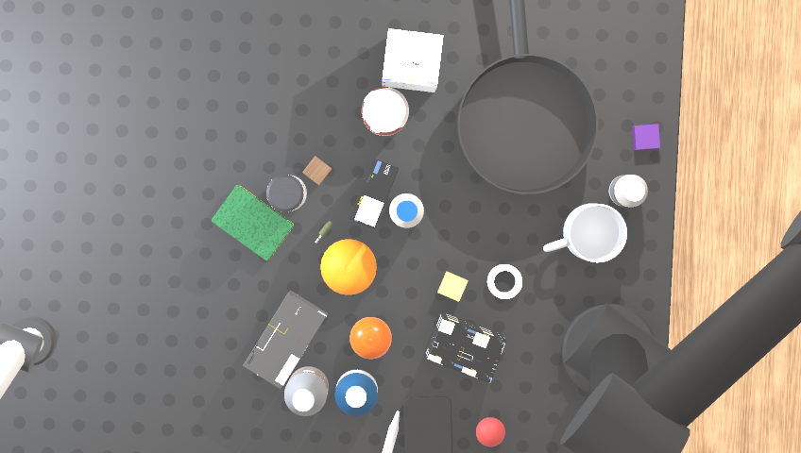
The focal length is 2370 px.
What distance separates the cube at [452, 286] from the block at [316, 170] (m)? about 0.26 m
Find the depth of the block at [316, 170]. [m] about 3.44 m
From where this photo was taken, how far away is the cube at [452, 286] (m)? about 3.44 m
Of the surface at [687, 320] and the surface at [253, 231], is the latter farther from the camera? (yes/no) no
